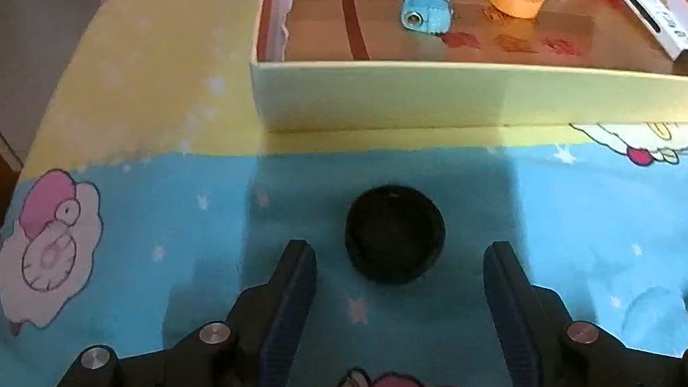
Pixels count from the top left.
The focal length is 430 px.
the white box located at (655,9) is the destination; in depth from the camera, the black cap located at (395,234) goes farther
Horizontal move in the image needed to bring the black cap located at (395,234) to the white box located at (655,9): right.
Against the white box located at (655,9), in depth from the camera, the tray located at (514,90) is closer.
In this photo, the way the tray located at (514,90) must go, left or right, to reach the black cap located at (395,234) is left.
